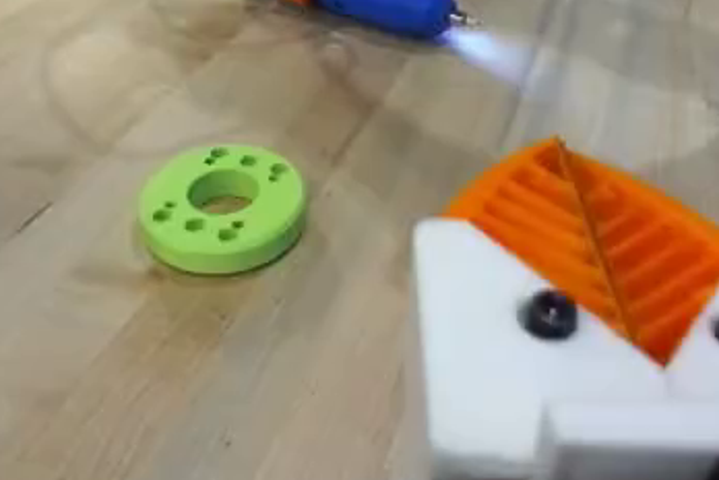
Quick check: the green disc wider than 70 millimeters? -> yes
